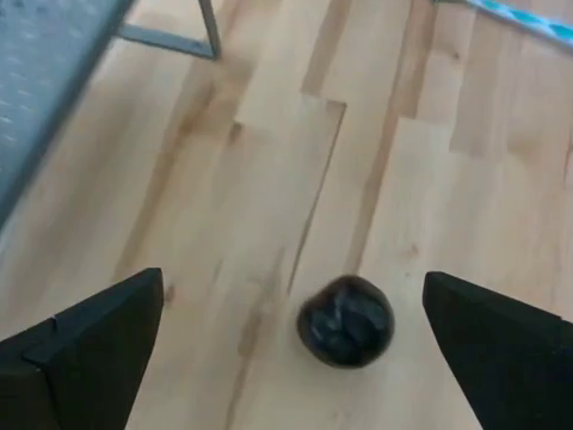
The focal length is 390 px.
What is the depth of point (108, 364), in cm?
7.6
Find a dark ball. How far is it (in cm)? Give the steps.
Position in the image: (345, 321)
Opposite edges: (311, 353), (384, 295)
Size in the image = √((384 - 311)² + (353 - 295)²) = 93 px
Actual size ≈ 5.6 cm
Distance = focal length · actual size / size in the image = 390 · 5.6 / 93 = 23.5 cm
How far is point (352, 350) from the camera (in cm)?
21.3
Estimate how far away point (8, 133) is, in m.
0.175
